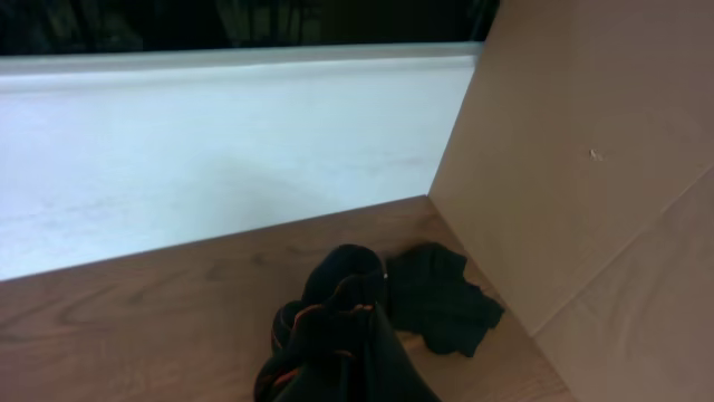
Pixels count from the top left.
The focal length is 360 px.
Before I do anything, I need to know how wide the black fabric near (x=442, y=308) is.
Roughly 21.0 centimeters

